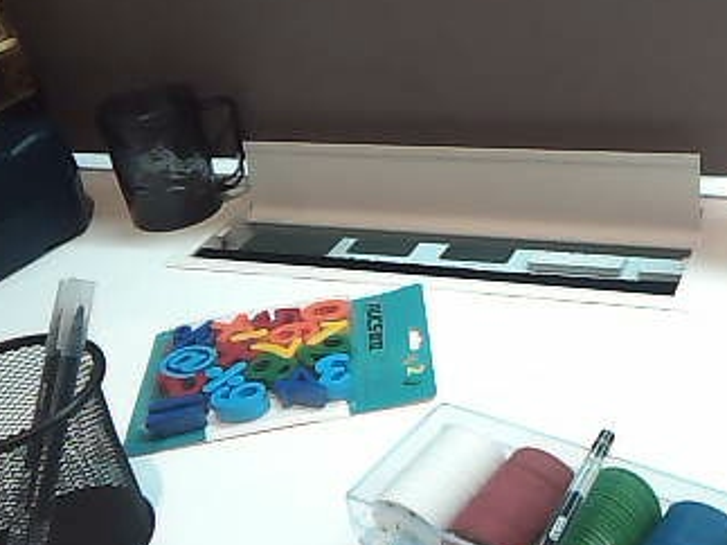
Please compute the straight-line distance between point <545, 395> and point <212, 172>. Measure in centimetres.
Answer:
about 40.6 cm
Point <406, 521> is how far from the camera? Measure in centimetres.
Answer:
about 44.4 cm
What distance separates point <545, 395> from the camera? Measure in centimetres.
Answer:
about 56.1 cm
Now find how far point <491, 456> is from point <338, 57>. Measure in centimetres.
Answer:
about 41.2 cm
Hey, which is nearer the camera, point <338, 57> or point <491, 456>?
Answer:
point <491, 456>
